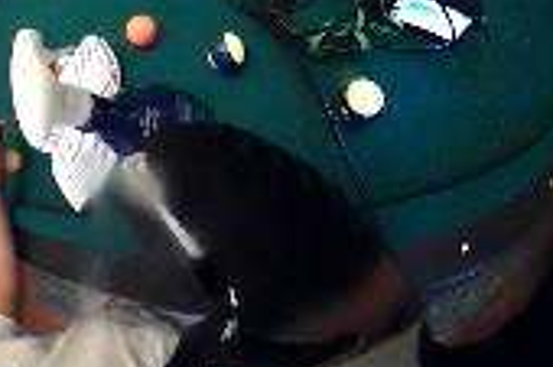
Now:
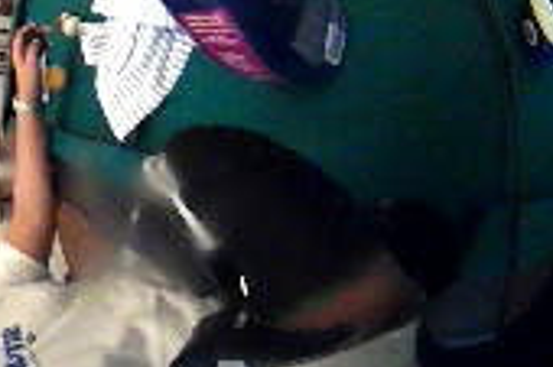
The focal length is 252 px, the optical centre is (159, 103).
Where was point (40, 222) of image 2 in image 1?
[12, 286]
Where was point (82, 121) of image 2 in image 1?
[42, 200]
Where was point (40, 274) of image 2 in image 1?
[19, 330]
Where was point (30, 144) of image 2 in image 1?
out of view
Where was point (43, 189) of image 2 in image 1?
[12, 257]
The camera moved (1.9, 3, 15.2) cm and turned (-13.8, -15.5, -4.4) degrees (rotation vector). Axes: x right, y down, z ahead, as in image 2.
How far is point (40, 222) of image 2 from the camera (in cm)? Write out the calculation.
Match in image 1: (12, 286)
Lens distortion: too large to triangulate
Depth by eye ≈ 47.5 cm
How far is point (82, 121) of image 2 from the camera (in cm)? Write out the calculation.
Match in image 1: (42, 200)
Lens distortion: too large to triangulate
Depth by eye ≈ 50.4 cm
